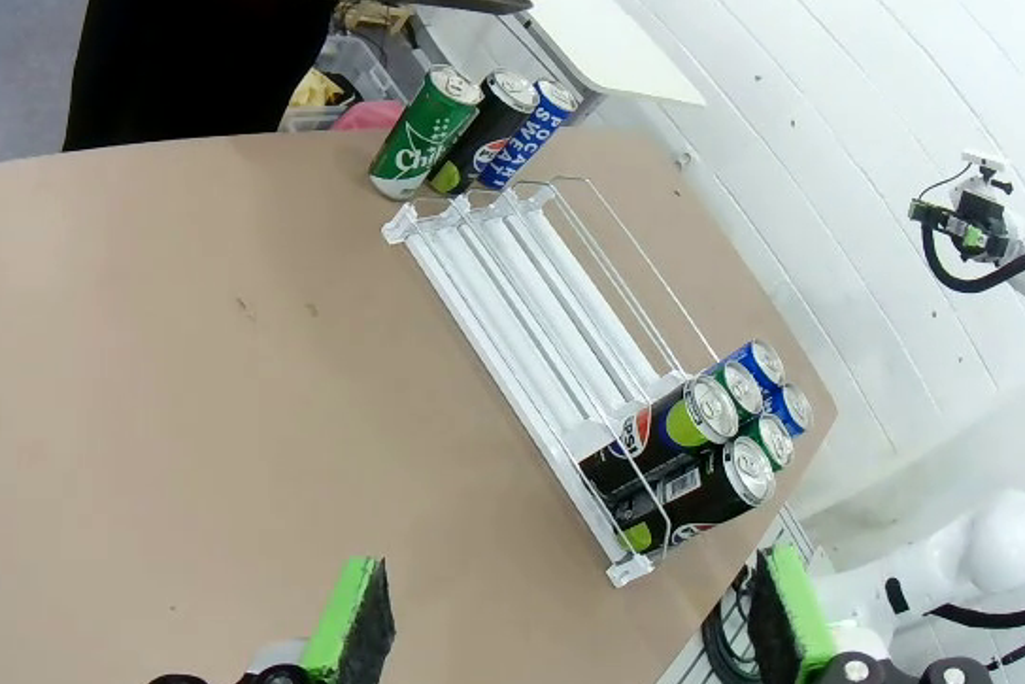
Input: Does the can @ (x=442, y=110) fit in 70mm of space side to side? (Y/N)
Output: Y
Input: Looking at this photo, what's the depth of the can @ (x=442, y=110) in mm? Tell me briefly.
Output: 552mm from the camera.
